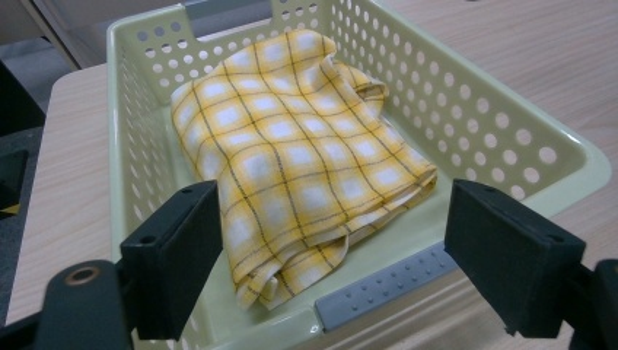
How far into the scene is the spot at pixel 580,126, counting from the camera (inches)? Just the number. 10
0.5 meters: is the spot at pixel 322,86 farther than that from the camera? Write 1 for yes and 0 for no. 0
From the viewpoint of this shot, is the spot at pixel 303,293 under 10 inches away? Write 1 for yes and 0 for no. 1
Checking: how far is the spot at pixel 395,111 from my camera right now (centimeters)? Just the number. 27
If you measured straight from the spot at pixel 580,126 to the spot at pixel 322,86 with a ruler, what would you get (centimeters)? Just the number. 22
